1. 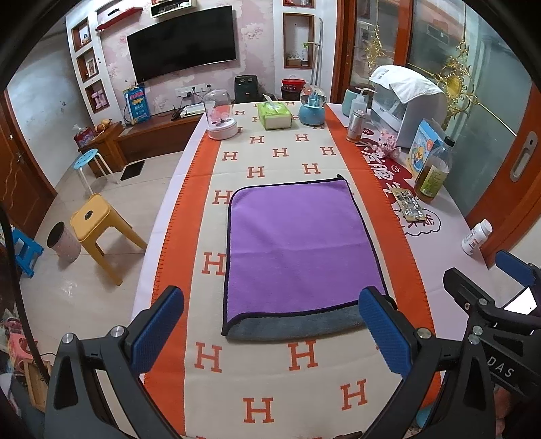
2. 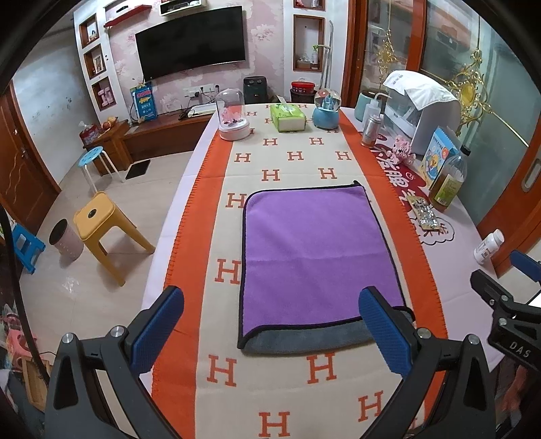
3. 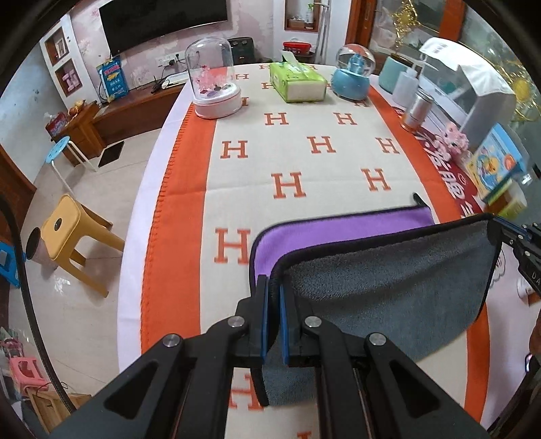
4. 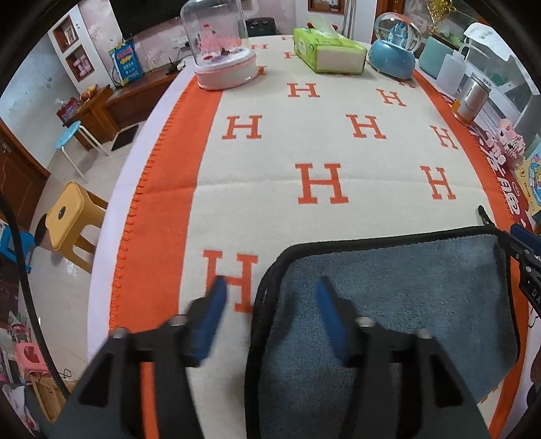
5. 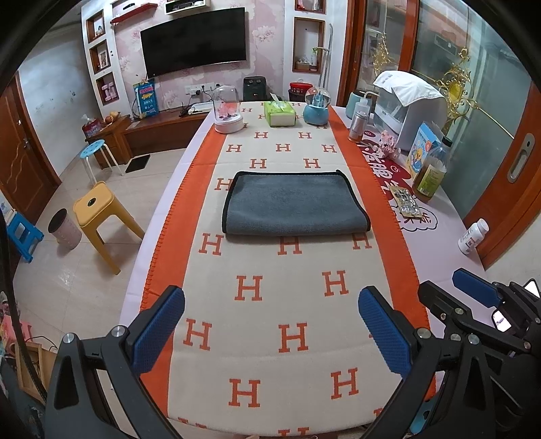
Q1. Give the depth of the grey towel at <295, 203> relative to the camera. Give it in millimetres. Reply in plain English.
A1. From where the picture was taken, the grey towel at <295, 203> is about 442 mm away.

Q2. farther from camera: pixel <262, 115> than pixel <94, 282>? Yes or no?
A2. No

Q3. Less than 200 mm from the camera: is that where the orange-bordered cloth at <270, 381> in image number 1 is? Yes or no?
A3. No

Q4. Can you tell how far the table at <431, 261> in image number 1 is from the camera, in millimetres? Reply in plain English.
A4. The table at <431, 261> in image number 1 sits 362 mm from the camera.

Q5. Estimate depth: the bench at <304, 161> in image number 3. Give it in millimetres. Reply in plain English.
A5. The estimated depth of the bench at <304, 161> in image number 3 from the camera is 315 mm.

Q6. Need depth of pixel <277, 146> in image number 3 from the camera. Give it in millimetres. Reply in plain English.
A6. The z-distance from the camera to pixel <277, 146> in image number 3 is 333 mm.

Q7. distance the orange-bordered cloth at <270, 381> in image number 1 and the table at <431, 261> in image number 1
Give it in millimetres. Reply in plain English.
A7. Measured in 3D, the distance from the orange-bordered cloth at <270, 381> in image number 1 to the table at <431, 261> in image number 1 is 411 mm.

